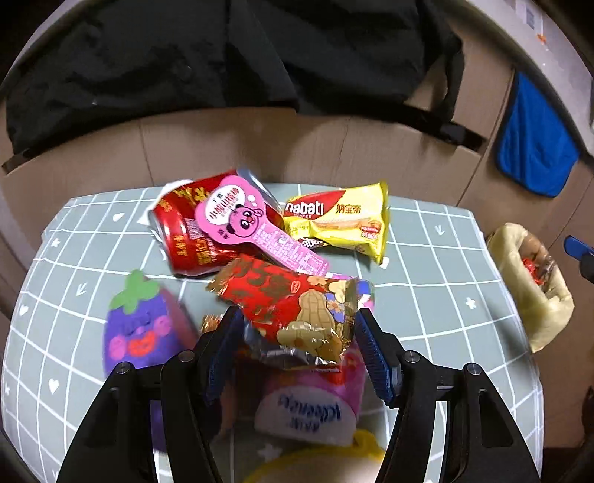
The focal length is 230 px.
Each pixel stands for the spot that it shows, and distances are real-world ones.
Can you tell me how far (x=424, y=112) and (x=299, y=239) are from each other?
20.4 cm

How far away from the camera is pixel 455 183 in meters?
0.260

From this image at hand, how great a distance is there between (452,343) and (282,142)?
0.252 metres

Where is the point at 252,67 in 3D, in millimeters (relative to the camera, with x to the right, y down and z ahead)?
(-33, -132, 123)

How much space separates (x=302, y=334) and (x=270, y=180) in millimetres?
195

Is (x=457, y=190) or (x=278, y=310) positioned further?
(x=457, y=190)

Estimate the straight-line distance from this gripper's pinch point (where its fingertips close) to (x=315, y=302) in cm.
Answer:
1.8

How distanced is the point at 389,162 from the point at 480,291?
7.16 inches

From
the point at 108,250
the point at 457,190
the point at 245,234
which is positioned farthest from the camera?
the point at 457,190

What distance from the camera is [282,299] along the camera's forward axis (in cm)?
11.9

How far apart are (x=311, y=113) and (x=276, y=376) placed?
0.712 feet

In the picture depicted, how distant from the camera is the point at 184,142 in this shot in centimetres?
20.7

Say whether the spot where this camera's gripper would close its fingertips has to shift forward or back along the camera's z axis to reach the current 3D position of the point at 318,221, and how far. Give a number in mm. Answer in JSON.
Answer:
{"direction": "forward", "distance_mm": 60}

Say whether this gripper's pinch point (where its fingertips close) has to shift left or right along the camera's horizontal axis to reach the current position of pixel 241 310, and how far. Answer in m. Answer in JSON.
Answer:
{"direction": "left", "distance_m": 0.030}

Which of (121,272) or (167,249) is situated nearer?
(167,249)

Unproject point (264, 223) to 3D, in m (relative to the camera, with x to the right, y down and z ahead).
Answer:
(-0.022, -0.018, 0.152)

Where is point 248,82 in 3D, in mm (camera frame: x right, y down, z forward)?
(-43, -145, 153)

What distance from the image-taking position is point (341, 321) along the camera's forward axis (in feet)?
0.363

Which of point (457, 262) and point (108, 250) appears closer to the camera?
point (108, 250)

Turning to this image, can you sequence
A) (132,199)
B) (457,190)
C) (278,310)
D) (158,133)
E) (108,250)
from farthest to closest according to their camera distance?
(457,190) > (132,199) > (158,133) > (108,250) > (278,310)

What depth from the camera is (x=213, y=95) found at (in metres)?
0.163

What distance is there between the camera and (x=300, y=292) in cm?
12.2

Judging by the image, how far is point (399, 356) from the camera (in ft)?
0.242

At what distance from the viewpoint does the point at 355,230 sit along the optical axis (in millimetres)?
183

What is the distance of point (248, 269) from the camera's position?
0.135m

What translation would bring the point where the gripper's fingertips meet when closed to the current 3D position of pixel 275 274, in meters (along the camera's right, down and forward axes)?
(-0.013, -0.021, 0.001)

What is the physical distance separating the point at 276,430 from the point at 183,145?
0.265 m
